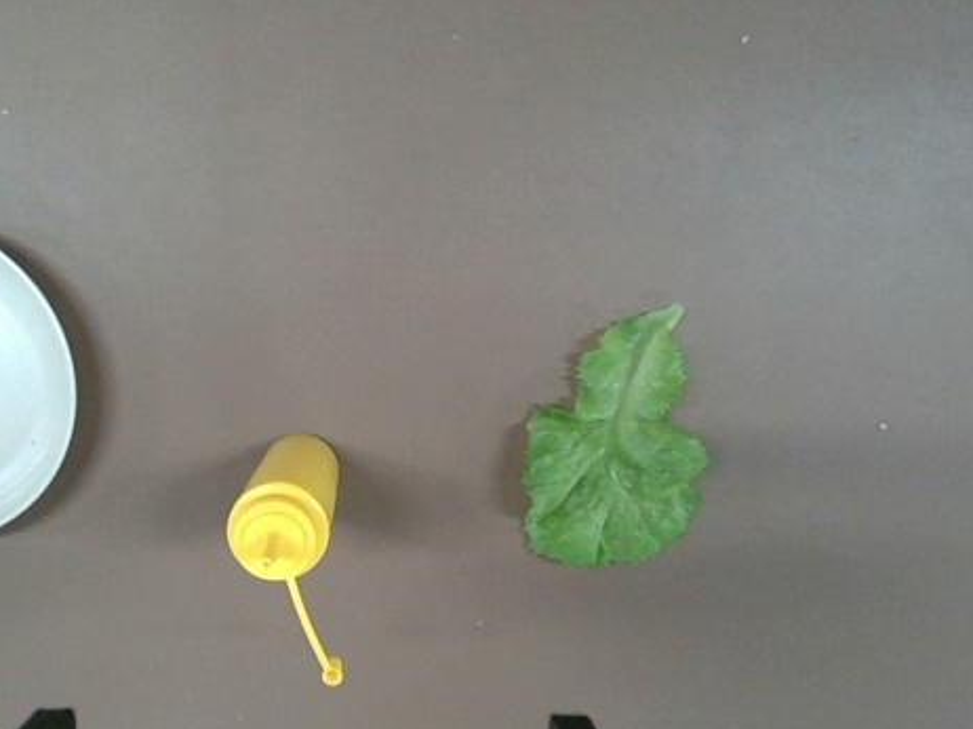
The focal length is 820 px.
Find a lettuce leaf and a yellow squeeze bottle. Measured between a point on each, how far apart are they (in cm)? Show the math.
Lettuce leaf: at (609, 475), depth ≈ 50.5 cm
Yellow squeeze bottle: at (281, 517), depth ≈ 36.8 cm
Offset across the image ≈ 18.8 cm
Depth offset = 50.5 − 36.8 = 13.7 cm
Total distance = √(offset across the image² + depth offset²) = √(18.8² + 13.7²) = 23.3 cm
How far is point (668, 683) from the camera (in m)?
0.54
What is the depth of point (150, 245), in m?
0.49
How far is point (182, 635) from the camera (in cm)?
54.1
